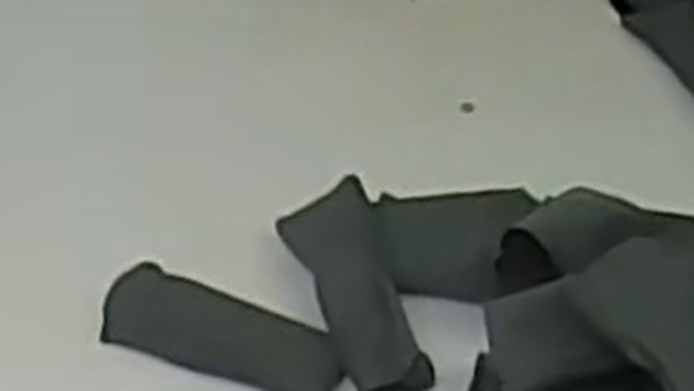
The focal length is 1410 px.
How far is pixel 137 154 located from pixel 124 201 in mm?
31

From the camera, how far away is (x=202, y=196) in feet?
2.159

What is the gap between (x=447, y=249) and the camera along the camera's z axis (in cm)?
60.1

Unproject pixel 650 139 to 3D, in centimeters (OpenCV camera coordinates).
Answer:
(15.4, -2.9, 70.5)

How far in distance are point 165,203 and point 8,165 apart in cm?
7.8

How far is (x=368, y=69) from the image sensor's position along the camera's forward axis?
73.0cm

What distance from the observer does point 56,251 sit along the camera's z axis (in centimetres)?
63.5

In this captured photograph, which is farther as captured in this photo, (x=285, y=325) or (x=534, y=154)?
(x=534, y=154)

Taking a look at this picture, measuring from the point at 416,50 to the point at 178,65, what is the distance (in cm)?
12.5

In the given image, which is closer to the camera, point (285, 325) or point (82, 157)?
point (285, 325)

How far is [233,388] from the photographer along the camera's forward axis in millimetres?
559

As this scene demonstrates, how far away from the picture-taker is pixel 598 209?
0.618m

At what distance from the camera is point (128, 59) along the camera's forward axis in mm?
725

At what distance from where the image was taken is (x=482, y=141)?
69.7cm

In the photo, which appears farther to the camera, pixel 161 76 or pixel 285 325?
pixel 161 76

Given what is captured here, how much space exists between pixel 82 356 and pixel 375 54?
0.813ft

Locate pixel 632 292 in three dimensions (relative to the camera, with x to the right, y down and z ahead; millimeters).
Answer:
(94, 32, 458)

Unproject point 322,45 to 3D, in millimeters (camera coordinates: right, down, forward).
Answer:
(-13, -78, 741)

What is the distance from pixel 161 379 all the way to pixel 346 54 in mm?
238

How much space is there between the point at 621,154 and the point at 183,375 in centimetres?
25.6

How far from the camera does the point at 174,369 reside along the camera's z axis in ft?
1.868
